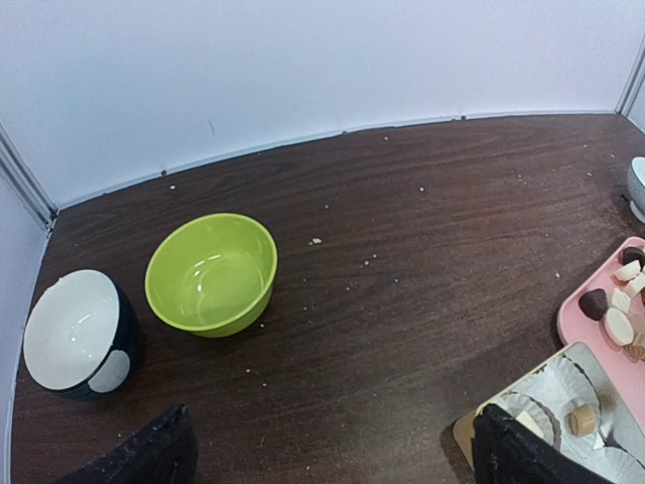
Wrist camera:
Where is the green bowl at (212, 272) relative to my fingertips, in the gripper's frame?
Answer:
113 millimetres left, 55 millimetres down, 203 millimetres forward
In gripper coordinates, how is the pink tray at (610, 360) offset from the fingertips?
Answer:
257 millimetres right, 100 millimetres down, 108 millimetres forward
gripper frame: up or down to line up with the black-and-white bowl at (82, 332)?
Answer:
down
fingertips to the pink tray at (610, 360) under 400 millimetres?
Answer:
yes
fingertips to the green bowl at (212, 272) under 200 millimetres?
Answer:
no
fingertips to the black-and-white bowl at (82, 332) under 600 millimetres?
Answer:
yes
